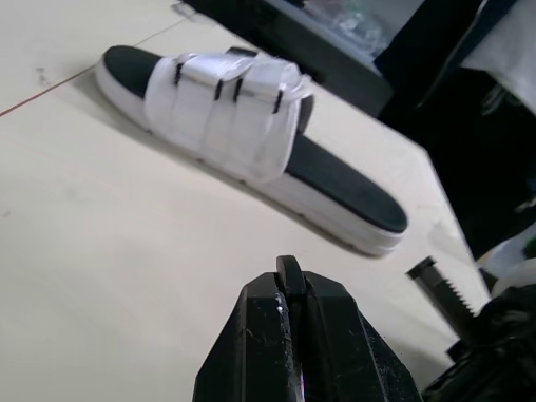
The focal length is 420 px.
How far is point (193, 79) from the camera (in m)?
0.264
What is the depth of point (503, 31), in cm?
72.5
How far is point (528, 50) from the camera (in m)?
0.714
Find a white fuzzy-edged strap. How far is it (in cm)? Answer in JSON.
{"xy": [226, 106], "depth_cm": 27.0}
